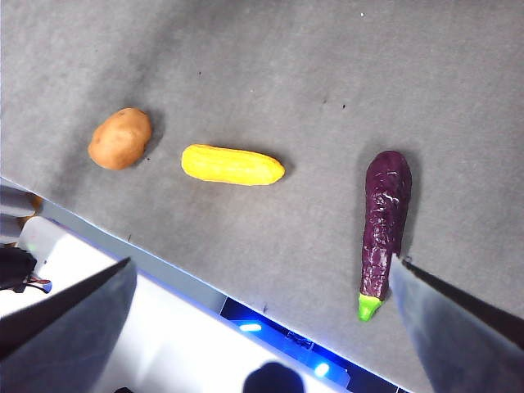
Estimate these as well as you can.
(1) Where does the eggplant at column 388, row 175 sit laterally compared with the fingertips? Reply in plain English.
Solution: Taken left-right from the claw, the eggplant at column 388, row 175 is located 116 millimeters to the right.
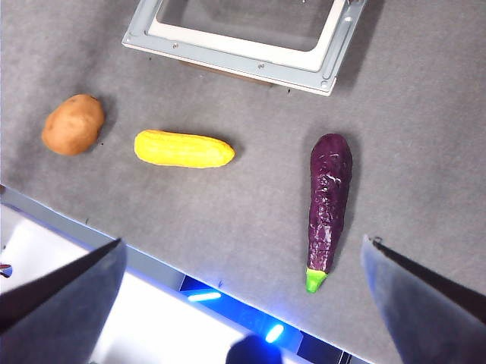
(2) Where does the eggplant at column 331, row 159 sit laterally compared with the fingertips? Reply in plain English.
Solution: Taken left-right from the claw, the eggplant at column 331, row 159 is located 84 millimeters to the right.
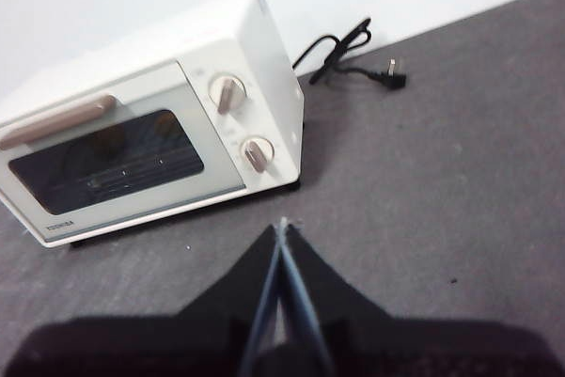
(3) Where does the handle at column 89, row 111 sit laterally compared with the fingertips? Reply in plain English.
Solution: Taken left-right from the claw, the handle at column 89, row 111 is located 185 millimeters to the left.
